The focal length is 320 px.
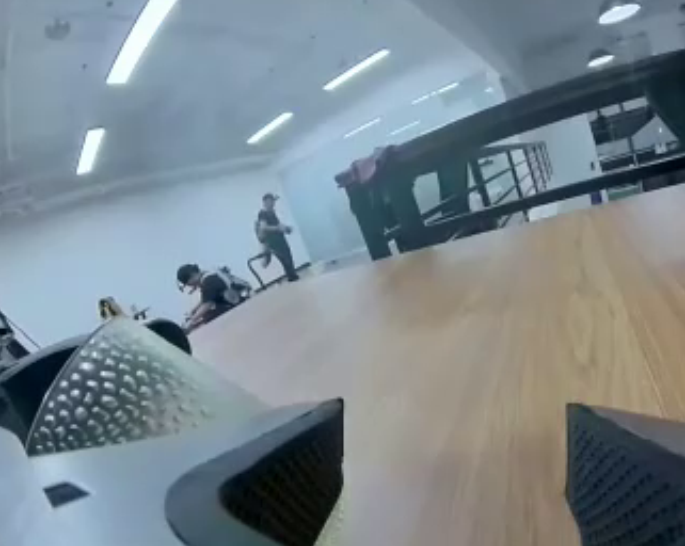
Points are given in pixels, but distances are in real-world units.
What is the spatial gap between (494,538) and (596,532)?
0.074 metres

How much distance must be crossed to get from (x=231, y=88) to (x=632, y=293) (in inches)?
215.65

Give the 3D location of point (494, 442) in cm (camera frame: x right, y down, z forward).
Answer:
(7.8, 9.8, 15.6)

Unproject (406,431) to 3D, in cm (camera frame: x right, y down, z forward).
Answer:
(3.8, 10.8, 20.5)

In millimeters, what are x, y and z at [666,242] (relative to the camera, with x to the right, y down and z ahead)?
(352, -31, 236)

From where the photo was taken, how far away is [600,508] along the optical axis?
5.1 cm

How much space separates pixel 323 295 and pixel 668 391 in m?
0.662

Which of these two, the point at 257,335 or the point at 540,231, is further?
the point at 257,335

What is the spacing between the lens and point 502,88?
12.875ft

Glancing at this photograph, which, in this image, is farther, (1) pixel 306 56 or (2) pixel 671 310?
(1) pixel 306 56

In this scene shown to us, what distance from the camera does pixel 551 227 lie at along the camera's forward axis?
1.579 feet

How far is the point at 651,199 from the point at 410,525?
1.977 ft

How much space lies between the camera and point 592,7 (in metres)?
2.749

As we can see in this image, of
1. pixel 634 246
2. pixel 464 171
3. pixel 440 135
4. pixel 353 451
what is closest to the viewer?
pixel 353 451

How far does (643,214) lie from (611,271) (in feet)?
0.713

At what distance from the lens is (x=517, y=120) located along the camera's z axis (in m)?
0.605

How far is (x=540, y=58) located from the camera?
4.011 m

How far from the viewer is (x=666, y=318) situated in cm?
15.1

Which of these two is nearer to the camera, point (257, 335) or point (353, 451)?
point (353, 451)

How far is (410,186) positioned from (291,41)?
420.5 cm

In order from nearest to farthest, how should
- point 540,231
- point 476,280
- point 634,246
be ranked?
point 634,246 < point 476,280 < point 540,231

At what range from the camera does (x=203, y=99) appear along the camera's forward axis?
4577 millimetres

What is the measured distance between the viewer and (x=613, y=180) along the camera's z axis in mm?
538
